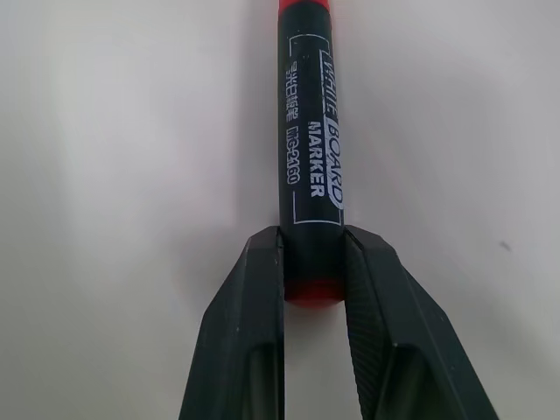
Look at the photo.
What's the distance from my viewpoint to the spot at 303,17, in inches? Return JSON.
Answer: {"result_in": 4.1}
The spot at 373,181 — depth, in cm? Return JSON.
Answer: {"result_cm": 10.0}
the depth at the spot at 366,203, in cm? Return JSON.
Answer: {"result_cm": 9.8}
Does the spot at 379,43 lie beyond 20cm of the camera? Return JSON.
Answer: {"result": false}
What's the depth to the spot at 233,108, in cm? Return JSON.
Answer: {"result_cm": 11.2}
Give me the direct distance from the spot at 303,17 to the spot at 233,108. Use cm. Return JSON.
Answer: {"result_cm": 3.5}
